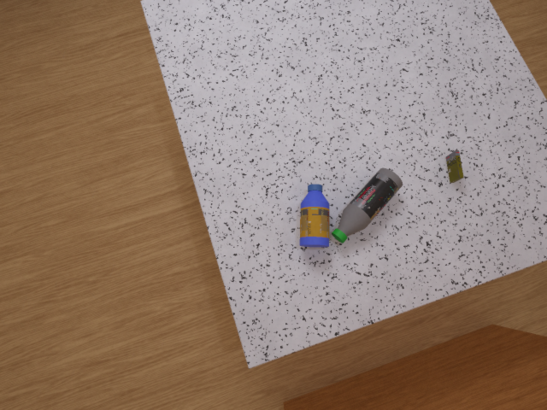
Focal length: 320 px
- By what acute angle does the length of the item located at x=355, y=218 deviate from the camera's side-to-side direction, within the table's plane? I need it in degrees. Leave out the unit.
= 47
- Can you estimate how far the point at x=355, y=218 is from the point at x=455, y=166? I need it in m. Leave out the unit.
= 0.25
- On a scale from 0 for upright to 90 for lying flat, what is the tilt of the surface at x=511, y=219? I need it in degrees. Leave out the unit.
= 90
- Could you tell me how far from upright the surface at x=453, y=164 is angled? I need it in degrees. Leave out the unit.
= 2
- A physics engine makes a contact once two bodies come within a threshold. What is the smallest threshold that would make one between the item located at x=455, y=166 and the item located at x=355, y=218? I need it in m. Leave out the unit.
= 0.12
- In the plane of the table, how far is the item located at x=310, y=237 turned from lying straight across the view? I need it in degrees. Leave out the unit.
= 88
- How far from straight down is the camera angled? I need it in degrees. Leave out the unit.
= 12
